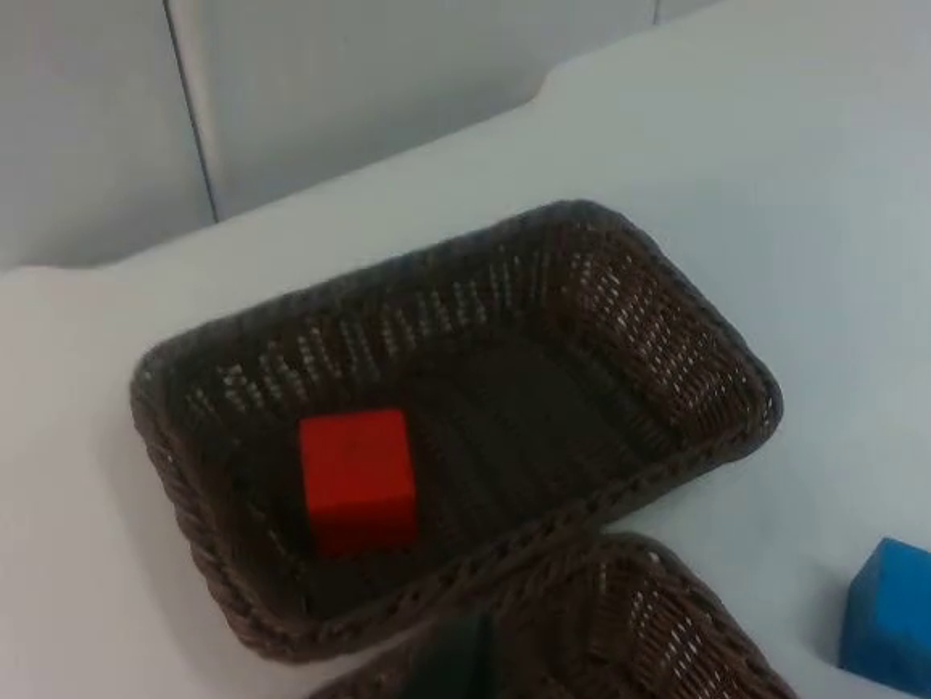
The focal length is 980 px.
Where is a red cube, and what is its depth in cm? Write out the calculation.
Pixel: (359, 480)
Edge pixels: (351, 414), (366, 550)
Size in the image = sqrt((366 - 351)**2 + (550 - 414)**2) = 137 px
Physical size ~ 6.7 cm
Depth = focal length * physical size / size in the image = 980 * 6.7 / 137 = 47.9 cm
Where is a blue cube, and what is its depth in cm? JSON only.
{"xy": [910, 635], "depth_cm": 44.8}
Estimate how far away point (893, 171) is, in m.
0.731
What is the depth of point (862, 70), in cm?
81.0
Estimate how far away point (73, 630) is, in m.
0.473
